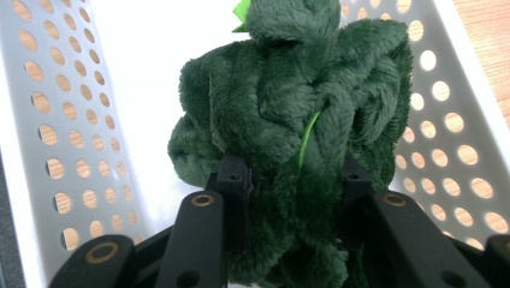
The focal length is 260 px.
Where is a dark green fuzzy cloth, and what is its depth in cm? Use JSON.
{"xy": [310, 67], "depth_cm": 7.7}
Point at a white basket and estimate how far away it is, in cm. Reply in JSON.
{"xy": [452, 159], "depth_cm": 11.2}
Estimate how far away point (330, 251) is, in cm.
8.1
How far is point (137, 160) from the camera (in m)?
0.163
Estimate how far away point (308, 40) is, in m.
0.074
